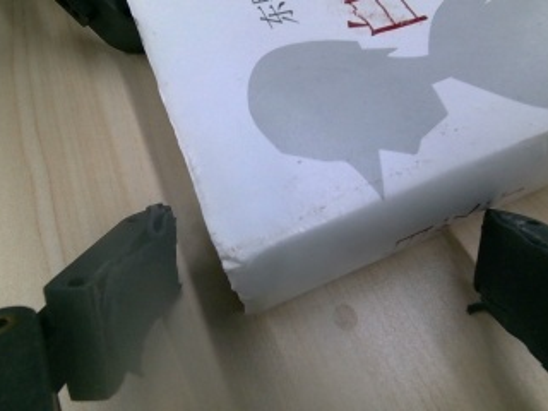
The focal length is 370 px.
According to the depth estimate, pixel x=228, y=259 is 2.6 inches from the camera.
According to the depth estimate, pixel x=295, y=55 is 3.4 inches from the camera.
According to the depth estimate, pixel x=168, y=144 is 5.0 inches from the camera.
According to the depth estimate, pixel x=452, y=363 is 3.5 inches from the camera.
